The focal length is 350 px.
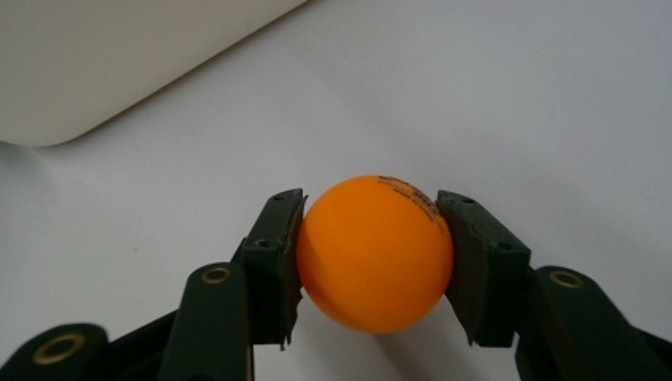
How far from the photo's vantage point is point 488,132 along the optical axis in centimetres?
15.6

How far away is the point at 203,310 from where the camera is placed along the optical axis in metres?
0.05

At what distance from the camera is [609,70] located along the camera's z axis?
0.540 feet

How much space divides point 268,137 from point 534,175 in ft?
0.39

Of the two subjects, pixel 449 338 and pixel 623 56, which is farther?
pixel 623 56

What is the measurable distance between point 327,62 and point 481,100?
0.269ft

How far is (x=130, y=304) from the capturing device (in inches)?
5.37

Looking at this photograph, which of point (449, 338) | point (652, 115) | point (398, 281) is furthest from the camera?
point (652, 115)

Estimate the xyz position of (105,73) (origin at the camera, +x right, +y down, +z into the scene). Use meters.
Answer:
(-0.105, -0.053, 0.156)

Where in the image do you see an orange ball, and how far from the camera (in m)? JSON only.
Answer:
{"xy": [374, 253], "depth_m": 0.065}

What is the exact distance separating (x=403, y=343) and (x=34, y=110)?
0.18 meters

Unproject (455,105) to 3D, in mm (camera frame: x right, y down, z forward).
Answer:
(58, -41, 165)

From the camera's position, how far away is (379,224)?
6.6cm

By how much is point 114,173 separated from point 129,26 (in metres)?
0.07

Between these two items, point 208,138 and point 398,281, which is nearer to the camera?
point 398,281

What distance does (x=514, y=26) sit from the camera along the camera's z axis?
186 mm

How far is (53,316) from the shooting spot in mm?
137

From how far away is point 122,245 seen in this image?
149 millimetres
